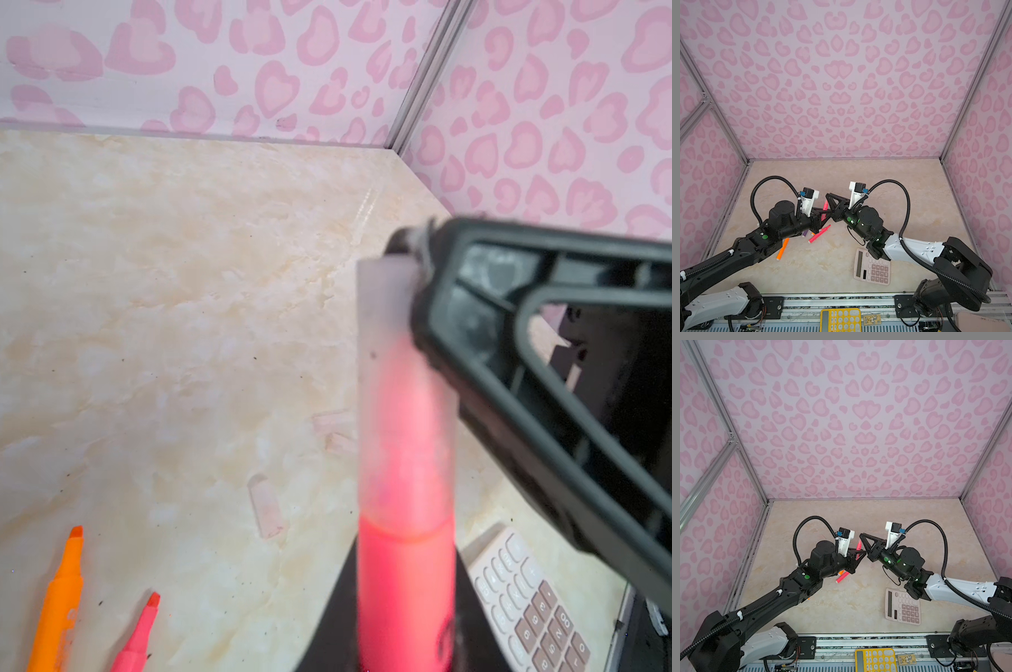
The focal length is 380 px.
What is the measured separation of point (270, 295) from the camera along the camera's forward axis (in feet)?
1.372

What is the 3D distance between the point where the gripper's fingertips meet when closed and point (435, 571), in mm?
41

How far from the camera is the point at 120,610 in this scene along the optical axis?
0.241m

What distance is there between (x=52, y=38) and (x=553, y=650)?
69.4 centimetres

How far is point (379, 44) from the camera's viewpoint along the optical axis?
610mm

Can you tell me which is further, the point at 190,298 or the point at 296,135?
the point at 296,135

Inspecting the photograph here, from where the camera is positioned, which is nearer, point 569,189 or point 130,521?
point 130,521

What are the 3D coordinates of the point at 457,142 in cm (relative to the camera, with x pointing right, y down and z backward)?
(23.9, -35.4, -70.5)

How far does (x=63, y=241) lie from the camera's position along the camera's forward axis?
1.218ft

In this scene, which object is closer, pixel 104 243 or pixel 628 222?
pixel 104 243

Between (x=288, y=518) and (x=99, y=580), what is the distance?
0.112 m

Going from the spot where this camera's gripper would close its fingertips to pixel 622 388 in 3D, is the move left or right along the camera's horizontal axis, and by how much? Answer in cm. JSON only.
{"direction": "right", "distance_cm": 4.8}

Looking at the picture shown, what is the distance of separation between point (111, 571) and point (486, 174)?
0.729m

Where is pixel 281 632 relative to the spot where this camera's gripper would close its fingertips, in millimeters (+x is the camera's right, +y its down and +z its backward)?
(-48, 129, -162)

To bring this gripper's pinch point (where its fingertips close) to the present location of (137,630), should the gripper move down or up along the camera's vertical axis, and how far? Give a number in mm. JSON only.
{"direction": "down", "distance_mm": 102}

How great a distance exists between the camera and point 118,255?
0.382 m

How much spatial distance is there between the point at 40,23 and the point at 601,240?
54.7cm

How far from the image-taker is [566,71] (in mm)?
534

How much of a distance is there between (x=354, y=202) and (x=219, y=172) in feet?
0.634

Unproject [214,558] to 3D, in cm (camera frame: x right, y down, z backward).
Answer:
(-7.7, 13.8, -26.8)

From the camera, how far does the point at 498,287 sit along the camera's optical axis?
47mm

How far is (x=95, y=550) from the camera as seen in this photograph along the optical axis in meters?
0.254

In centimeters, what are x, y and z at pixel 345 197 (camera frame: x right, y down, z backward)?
(1.8, -20.0, -58.6)

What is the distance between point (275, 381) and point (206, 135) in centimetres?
38.5

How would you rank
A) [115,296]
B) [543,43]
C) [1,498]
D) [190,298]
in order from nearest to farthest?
[1,498], [115,296], [190,298], [543,43]

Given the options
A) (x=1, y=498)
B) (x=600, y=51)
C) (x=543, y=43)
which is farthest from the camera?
(x=543, y=43)

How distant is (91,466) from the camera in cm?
27.9
